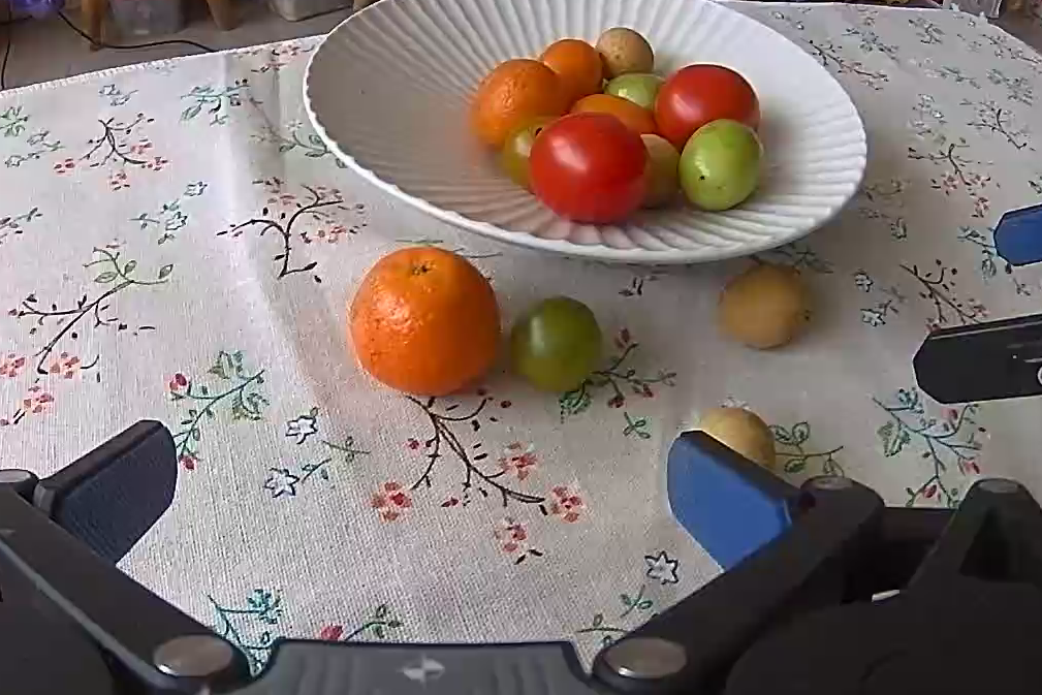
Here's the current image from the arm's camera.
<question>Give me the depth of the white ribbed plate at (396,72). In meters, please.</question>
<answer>about 0.30 m</answer>
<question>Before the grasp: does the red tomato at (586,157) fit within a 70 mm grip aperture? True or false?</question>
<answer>true</answer>
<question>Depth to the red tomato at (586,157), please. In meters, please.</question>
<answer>about 0.22 m</answer>
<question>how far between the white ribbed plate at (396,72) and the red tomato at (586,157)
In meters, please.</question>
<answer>about 0.11 m</answer>
